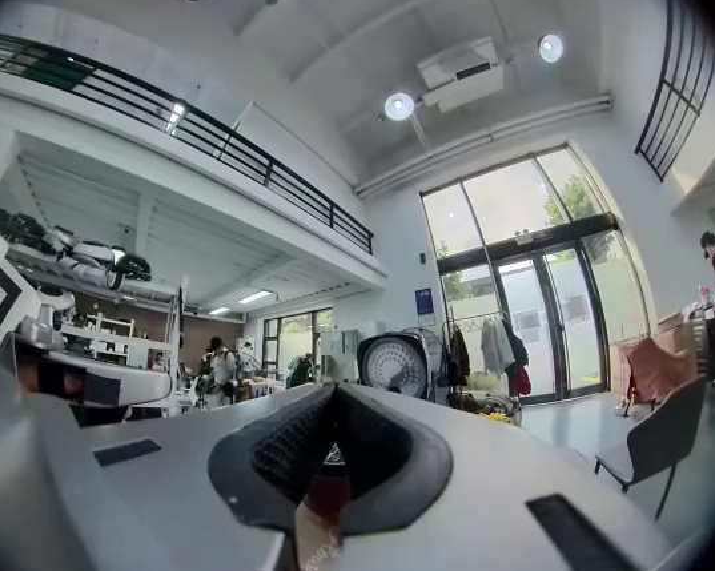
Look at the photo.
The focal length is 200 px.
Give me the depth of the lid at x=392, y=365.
63.6 cm or so.
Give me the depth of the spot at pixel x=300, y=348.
528.3 cm or so.
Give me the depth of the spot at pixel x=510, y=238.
309.4 cm or so.
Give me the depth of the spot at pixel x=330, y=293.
468.4 cm or so.
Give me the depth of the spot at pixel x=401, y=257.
397.5 cm or so.
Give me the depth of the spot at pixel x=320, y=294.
486.2 cm or so.
